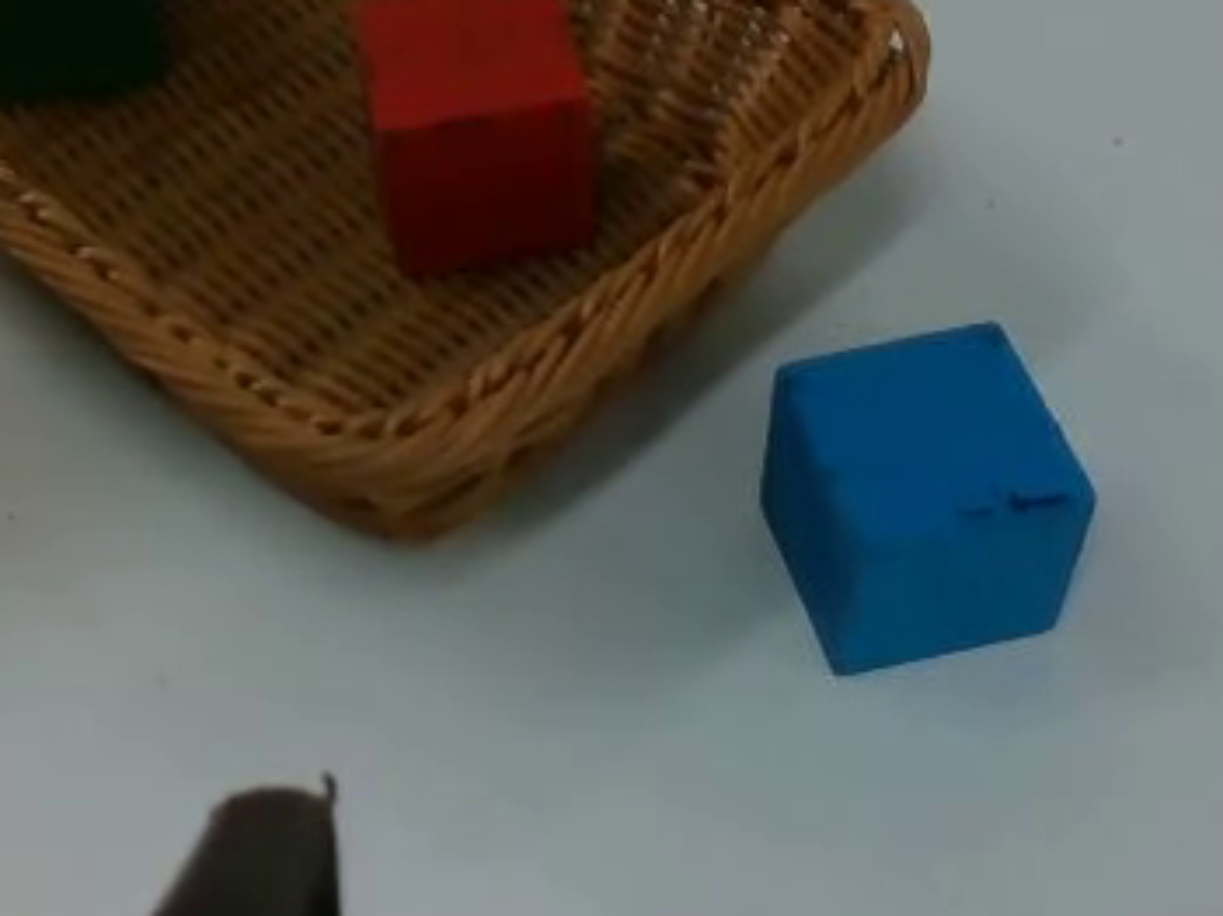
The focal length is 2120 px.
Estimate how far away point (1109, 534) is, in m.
0.471
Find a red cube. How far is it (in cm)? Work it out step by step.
Location: (482, 120)
Edge pixels: (379, 139), (589, 104)
Size in the image = sqrt((589 - 379)^2 + (139 - 104)^2) = 213 px
Physical size ≈ 4.8 cm
Depth = focal length * physical size / size in the image = 2120 * 4.8 / 213 = 47.8 cm
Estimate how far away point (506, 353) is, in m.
0.427
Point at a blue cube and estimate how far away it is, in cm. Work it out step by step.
Location: (932, 503)
Edge pixels: (894, 341), (960, 648)
Size in the image = sqrt((960 - 894)^2 + (648 - 341)^2) = 314 px
Physical size ≈ 6.6 cm
Depth = focal length * physical size / size in the image = 2120 * 6.6 / 314 = 44.6 cm
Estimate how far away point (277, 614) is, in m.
0.463
